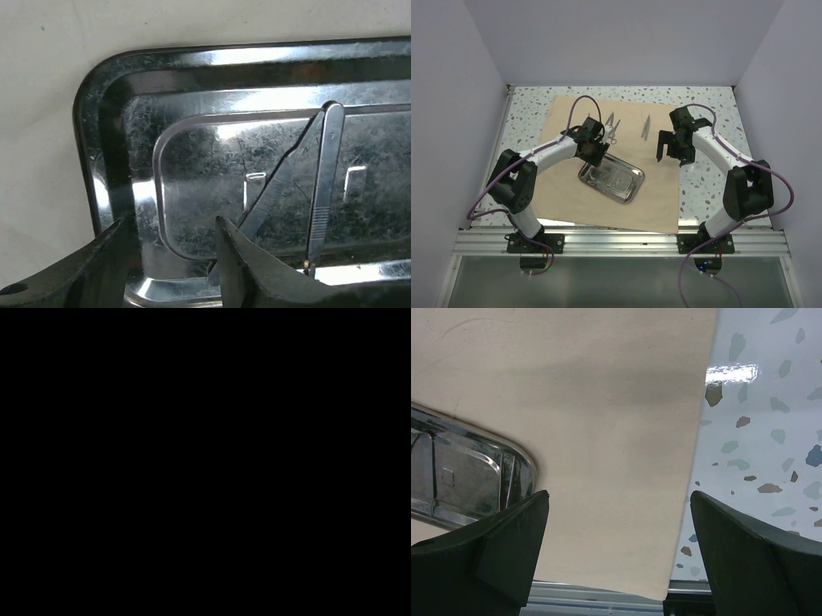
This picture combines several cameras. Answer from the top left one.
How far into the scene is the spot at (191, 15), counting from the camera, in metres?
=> 0.148
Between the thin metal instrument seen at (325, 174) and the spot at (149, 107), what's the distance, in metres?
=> 0.105
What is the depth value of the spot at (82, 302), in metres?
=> 0.070
